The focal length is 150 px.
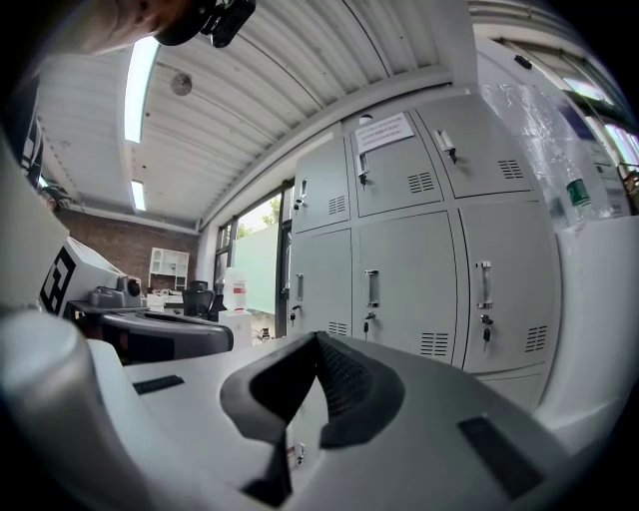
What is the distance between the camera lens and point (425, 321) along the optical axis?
320mm

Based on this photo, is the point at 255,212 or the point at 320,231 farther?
the point at 255,212

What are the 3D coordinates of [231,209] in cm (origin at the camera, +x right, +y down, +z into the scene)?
(-170.1, -92.8, 260.9)

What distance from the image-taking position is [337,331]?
1.515 feet

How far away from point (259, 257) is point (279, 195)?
0.973 metres

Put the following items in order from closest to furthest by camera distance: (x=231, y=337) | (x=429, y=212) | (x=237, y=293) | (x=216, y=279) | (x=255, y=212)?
(x=231, y=337) → (x=429, y=212) → (x=237, y=293) → (x=255, y=212) → (x=216, y=279)

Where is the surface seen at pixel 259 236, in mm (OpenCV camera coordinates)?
(-928, -324, 2231)

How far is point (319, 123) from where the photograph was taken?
3.922 feet

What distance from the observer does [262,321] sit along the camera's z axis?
193.8 cm

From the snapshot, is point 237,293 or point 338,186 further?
point 237,293

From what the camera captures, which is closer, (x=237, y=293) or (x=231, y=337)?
(x=231, y=337)

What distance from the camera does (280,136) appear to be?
150.7 cm

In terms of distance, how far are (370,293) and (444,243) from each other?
244mm

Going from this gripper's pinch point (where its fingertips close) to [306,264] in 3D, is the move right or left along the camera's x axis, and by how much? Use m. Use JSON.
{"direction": "left", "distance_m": 0.044}

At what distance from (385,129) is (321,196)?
37.0cm

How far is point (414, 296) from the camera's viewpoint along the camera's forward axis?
13.68 inches

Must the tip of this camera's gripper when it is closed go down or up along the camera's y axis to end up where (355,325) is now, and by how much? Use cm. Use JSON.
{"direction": "down", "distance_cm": 15.8}

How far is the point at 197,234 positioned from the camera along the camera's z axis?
342.1 cm

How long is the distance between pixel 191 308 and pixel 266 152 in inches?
96.39

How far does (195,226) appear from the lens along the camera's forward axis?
3.418 m

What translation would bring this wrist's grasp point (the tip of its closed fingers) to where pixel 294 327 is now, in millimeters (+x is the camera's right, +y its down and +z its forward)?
(-95, 236, 471)

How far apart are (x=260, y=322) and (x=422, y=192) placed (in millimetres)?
2264

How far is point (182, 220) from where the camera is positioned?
3143 mm

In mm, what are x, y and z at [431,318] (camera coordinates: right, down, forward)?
(283, 156, 312)

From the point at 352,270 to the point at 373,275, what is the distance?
0.069 metres

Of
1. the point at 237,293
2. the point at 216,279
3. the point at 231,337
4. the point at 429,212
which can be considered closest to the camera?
the point at 231,337

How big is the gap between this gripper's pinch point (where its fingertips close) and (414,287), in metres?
0.355
